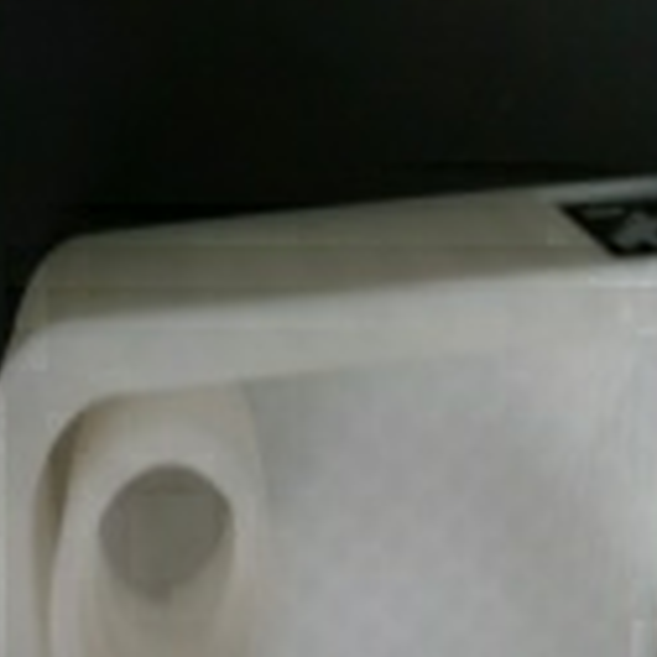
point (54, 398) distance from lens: 11 cm
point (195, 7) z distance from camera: 14 cm
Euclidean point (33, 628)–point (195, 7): 6 cm
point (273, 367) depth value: 12 cm
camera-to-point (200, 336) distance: 12 cm
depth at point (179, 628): 14 cm
